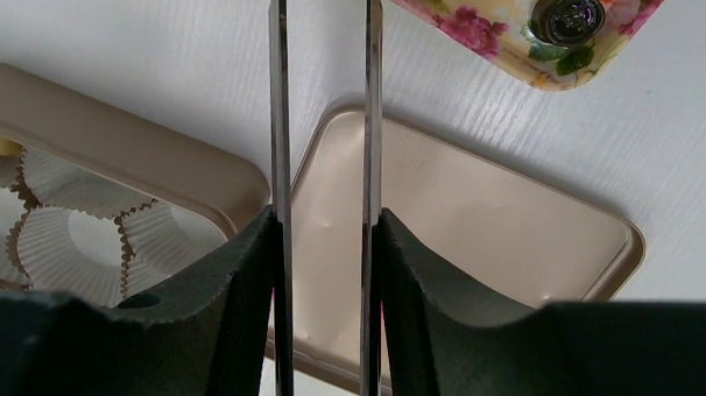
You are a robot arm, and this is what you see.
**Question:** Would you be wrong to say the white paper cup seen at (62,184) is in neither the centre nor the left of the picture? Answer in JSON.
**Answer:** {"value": "yes"}

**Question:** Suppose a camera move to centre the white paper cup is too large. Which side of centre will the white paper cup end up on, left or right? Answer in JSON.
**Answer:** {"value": "right"}

